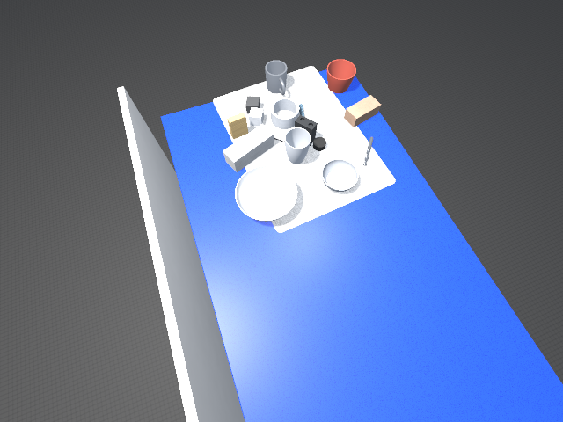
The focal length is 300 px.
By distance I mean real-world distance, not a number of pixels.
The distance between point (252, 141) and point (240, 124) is 0.078 metres.
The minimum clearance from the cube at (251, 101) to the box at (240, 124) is 0.064 metres.
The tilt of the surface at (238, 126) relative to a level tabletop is 90 degrees.
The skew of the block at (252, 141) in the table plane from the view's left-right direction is 42 degrees.
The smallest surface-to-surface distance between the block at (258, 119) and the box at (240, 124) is 0.020 metres.
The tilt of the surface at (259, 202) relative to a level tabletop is 1 degree.
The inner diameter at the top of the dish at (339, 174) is 0.101 metres.
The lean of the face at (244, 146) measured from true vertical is 90 degrees.
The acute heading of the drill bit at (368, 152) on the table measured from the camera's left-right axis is 72 degrees.
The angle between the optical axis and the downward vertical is 25 degrees.
